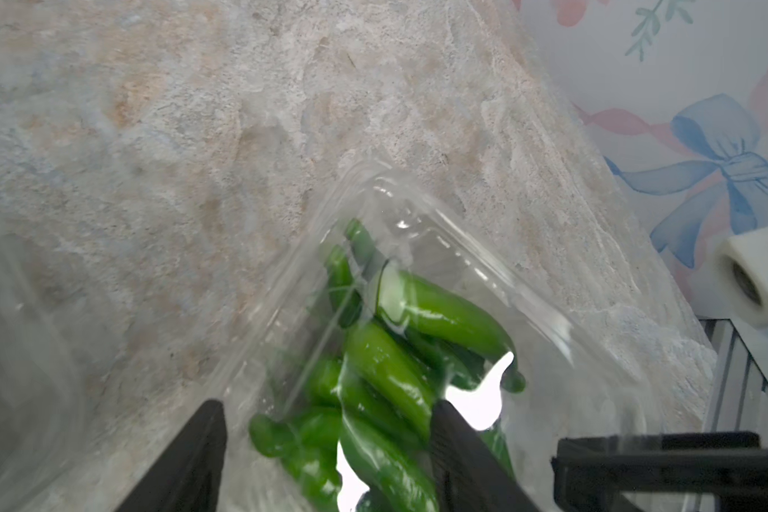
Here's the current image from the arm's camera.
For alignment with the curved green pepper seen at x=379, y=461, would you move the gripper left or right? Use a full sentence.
Compared with the jaws, the curved green pepper seen at x=379, y=461 is off to the right.
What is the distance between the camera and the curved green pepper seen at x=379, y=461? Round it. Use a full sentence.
The camera sees the curved green pepper seen at x=379, y=461 at a depth of 14 cm.
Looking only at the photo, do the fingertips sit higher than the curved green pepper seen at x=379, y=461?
Yes.
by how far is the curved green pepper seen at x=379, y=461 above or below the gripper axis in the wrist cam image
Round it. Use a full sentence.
In the wrist view, the vertical jog that puts the tool tip in line with the curved green pepper seen at x=379, y=461 is 6 cm down.
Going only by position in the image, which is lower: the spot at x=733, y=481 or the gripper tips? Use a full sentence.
In the image, the spot at x=733, y=481 appears lower than the gripper tips.
